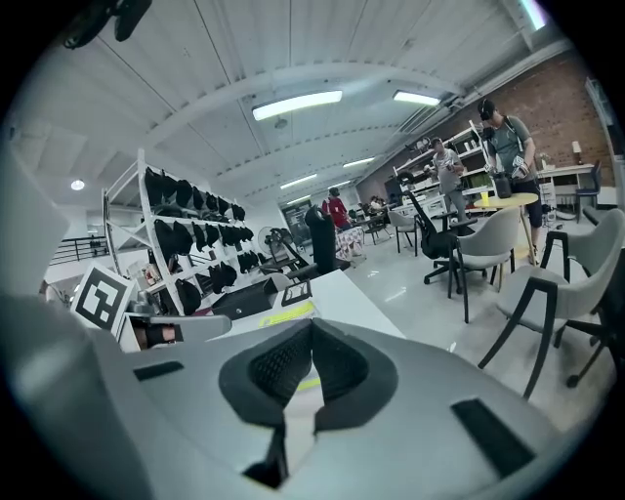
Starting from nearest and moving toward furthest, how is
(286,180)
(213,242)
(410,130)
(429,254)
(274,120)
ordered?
(429,254)
(213,242)
(274,120)
(410,130)
(286,180)

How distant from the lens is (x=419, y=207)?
1.09m

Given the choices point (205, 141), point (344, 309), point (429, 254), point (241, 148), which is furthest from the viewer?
point (241, 148)

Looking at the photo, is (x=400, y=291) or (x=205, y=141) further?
(x=205, y=141)

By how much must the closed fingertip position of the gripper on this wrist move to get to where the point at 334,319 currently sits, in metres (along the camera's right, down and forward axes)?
(0.060, 0.114, 0.215)

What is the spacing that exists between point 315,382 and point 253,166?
3.88 meters

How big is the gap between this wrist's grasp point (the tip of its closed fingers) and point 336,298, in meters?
0.33

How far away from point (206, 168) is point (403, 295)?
12.532ft

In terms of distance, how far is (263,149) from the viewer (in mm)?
2648

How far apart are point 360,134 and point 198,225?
4047mm

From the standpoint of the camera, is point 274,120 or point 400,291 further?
point 274,120

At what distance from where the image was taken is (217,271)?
113.5 centimetres

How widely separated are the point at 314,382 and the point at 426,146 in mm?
4708

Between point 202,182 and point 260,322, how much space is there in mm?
3508

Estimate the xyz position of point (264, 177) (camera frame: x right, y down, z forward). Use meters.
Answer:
(-1.349, -2.012, 3.843)

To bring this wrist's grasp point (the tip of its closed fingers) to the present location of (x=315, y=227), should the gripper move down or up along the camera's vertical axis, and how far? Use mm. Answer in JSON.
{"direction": "up", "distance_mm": 240}

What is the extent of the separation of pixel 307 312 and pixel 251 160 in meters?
3.50

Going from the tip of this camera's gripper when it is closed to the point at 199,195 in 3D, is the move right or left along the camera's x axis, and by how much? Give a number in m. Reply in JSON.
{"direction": "left", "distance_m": 1.124}

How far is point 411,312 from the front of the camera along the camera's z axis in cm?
107.9

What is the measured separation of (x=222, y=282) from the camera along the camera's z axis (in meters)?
1.15

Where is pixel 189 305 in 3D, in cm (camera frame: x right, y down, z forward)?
(-73.7, 34.5, 71.0)

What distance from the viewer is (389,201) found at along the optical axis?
14.313 feet

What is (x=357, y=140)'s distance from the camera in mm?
3384

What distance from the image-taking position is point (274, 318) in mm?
394

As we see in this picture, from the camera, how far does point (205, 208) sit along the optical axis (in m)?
1.41

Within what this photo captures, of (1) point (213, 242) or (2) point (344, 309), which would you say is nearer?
(2) point (344, 309)

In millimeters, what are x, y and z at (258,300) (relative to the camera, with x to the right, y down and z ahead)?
(-186, 182, 481)
